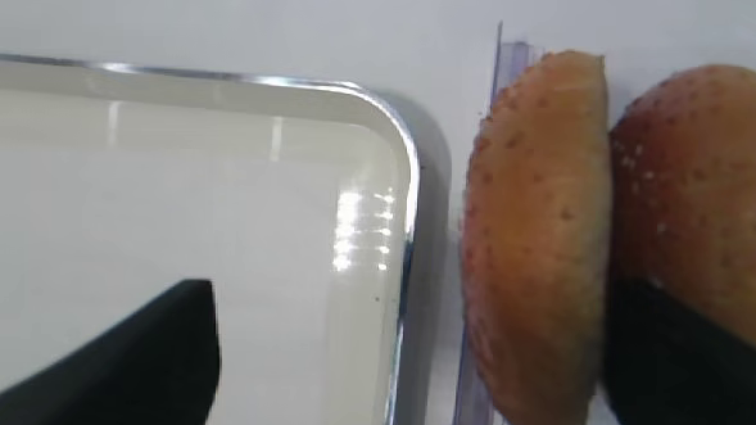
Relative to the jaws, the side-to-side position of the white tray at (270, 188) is 5.1cm left.
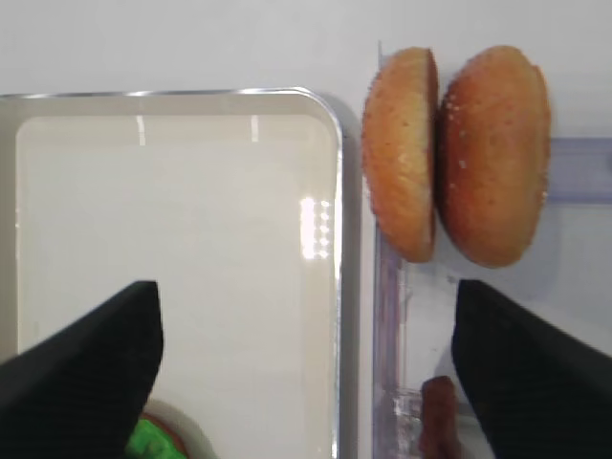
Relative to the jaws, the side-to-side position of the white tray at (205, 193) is 6.5cm left.
